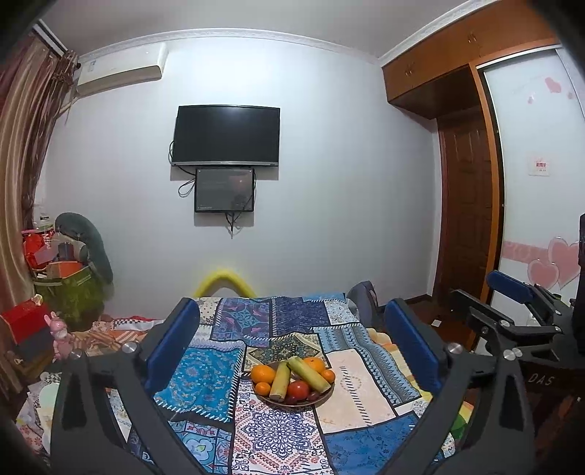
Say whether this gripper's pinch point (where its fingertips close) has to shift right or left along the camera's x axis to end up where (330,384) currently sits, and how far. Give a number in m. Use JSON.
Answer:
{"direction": "right", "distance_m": 0.081}

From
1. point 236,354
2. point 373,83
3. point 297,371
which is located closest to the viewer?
point 297,371

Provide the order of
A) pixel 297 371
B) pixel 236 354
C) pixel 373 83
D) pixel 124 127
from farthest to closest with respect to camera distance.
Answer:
pixel 373 83, pixel 124 127, pixel 236 354, pixel 297 371

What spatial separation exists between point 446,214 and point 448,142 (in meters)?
0.752

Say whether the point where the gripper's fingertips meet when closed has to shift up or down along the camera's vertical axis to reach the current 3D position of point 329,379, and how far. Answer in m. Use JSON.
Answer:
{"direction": "down", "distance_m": 0.293}

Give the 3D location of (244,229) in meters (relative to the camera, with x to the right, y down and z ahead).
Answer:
(-0.336, -0.043, 1.521)

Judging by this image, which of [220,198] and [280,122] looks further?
[280,122]

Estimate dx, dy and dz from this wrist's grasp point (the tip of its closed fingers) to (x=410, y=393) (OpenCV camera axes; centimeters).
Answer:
(27.3, 33.6, 24.8)

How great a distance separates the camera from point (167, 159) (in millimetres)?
1306

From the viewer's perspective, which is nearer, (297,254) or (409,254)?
(297,254)

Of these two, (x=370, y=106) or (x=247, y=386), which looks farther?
(x=370, y=106)

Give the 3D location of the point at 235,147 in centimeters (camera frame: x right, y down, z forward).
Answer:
(-38.4, -57.9, 136.5)

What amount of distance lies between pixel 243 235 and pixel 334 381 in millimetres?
1216

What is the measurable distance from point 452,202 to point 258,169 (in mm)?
1860

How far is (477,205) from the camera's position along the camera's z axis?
1525mm

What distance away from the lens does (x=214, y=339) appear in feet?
1.998

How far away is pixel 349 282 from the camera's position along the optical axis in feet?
5.945

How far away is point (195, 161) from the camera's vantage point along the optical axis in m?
1.301

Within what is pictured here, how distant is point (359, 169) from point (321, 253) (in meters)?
0.742

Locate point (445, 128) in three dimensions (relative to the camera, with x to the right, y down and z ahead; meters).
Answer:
(1.588, -1.120, 1.756)

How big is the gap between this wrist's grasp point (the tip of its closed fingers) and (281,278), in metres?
1.535

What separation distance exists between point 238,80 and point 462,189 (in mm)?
2184

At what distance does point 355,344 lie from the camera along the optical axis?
644 millimetres

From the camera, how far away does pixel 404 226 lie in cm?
192.8

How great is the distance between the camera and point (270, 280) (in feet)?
5.288

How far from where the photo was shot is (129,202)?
1255 millimetres

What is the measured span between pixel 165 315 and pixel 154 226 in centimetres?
66.3
